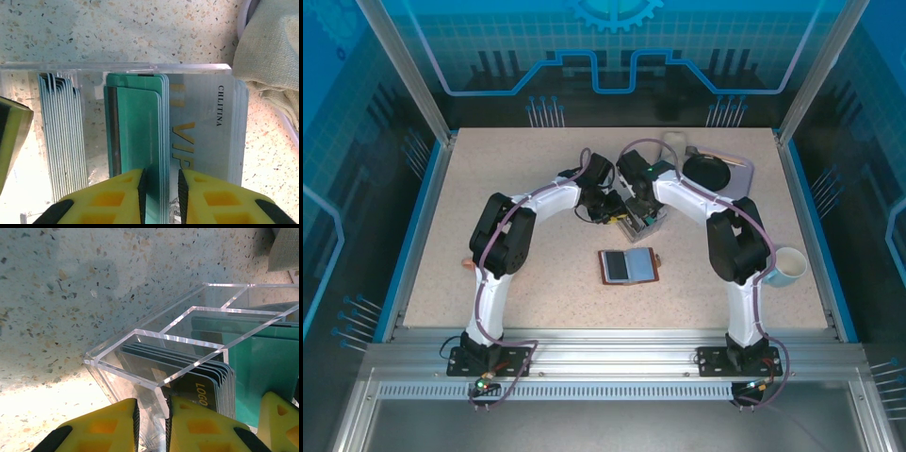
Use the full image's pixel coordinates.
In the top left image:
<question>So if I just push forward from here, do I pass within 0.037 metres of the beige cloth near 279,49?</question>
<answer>no</answer>
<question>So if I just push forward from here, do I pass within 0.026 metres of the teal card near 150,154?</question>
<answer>yes</answer>
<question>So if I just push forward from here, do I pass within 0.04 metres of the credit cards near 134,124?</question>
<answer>yes</answer>
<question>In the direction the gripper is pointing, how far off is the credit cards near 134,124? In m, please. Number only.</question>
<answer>0.012</answer>
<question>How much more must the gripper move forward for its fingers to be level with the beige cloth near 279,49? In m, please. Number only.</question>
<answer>0.050</answer>
